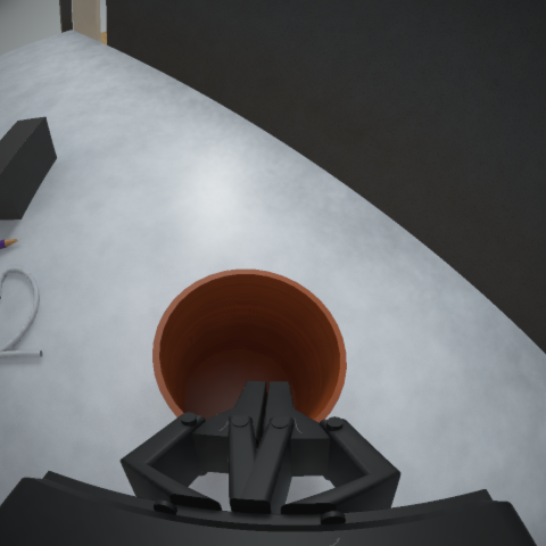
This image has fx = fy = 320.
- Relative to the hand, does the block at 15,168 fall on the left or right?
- left
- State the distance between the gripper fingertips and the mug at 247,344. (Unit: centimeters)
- approximately 11.2 cm
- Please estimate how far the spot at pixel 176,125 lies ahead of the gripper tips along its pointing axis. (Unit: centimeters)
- approximately 32.4 cm
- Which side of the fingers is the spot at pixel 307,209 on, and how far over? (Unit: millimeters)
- right 22 mm
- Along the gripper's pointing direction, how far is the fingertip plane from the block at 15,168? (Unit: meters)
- approximately 0.145 m
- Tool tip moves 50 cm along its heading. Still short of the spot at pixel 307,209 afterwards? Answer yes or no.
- no
